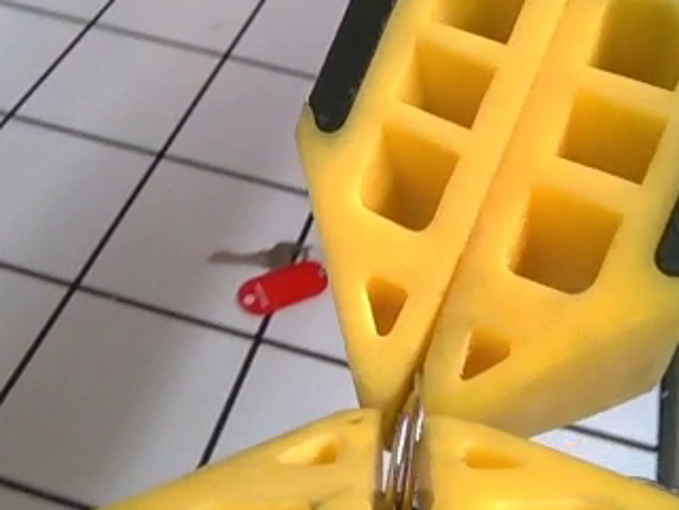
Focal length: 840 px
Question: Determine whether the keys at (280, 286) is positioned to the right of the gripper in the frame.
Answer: no

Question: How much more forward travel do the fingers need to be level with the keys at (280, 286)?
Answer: I'd say 29 cm.

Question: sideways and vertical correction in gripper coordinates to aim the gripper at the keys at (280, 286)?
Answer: The gripper should go 6 cm left and 19 cm down.

